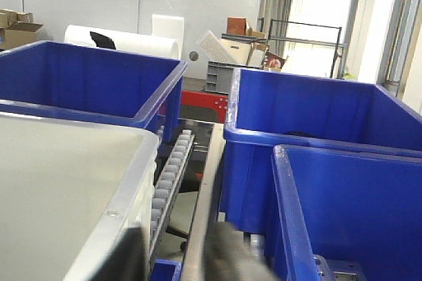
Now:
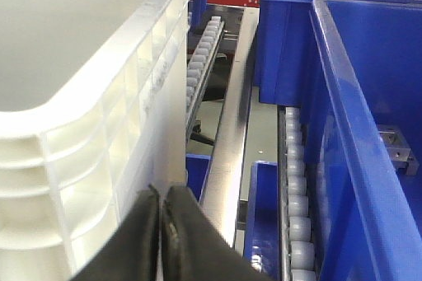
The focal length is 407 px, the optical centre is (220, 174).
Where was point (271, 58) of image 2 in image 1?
[237, 190]
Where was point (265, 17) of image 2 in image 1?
[231, 156]
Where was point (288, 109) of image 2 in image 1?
[253, 236]
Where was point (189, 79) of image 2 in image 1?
[156, 203]
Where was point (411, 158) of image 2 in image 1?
out of view
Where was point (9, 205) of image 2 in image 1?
out of view
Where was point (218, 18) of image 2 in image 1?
[189, 132]
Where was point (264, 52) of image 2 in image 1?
[230, 184]
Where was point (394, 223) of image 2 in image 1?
out of view
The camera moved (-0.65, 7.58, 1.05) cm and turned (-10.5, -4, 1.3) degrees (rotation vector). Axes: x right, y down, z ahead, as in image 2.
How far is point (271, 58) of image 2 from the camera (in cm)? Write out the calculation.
Same point in image 1: (237, 190)
Lens distortion: small
Corrected for the turn = (237, 190) rotated by (10.5, 4, -1.3) degrees = (265, 114)
Disparity in y = 114 - 58 = 56 px
Pixels from centre = 114 - 174 = -60 px
Depth = (focal length * move down - pixels from centre * move ahead) / disparity = (407 * 7.58 - (-60) * 1.05) / 56 = (3085.06 - (-63)) / 56 = 3148.06 / 56 = 56.2 cm
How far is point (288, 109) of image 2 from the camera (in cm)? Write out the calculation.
Same point in image 1: (253, 236)
Lens distortion: small
Corrected for the turn = (253, 236) rotated by (10.5, 4, -1.3) degrees = (282, 160)
Disparity in y = 160 - 109 = 51 px
Pixels from centre = 160 - 174 = -14 px
Depth = (focal length * move down - pixels from centre * move ahead) / disparity = (407 * 7.58 - (-14) * 1.05) / 51 = (3085.06 - (-14.7)) / 51 = 3099.76 / 51 = 60.8 cm
